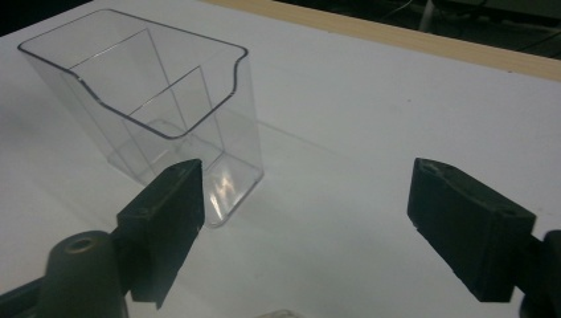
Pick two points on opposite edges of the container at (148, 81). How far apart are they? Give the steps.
Actual size ≈ 15.3 cm
Opposite edges: (55, 29), (261, 159)
Size in pixels = √((261 - 55)² + (159 - 29)²) = 244 px
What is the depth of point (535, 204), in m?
0.191
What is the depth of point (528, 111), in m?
0.248
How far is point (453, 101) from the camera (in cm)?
26.3
